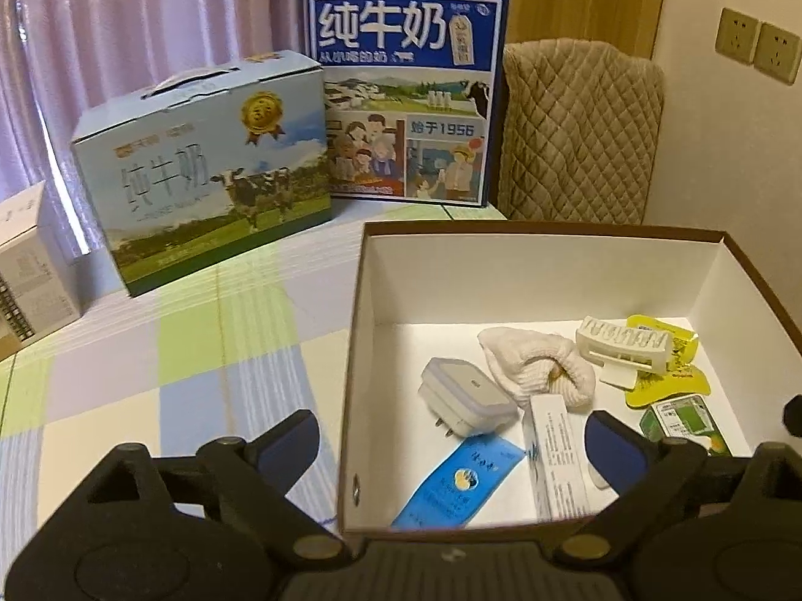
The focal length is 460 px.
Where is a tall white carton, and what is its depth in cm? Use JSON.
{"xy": [558, 454], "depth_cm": 30.4}
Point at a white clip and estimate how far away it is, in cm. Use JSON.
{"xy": [624, 341], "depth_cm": 37.6}
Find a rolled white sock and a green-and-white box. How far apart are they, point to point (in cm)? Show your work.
Rolled white sock: at (538, 362), depth ≈ 35.4 cm
Green-and-white box: at (686, 421), depth ≈ 33.2 cm
Difference across the image ≈ 13.3 cm
Depth difference = 35.4 - 33.2 = 2.2 cm
Straight-line distance = √(difference across the image² + depth difference²) = √(13.3² + 2.2²) = 13.5 cm
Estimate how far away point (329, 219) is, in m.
0.556
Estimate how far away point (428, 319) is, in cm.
43.6
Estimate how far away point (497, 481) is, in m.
0.324
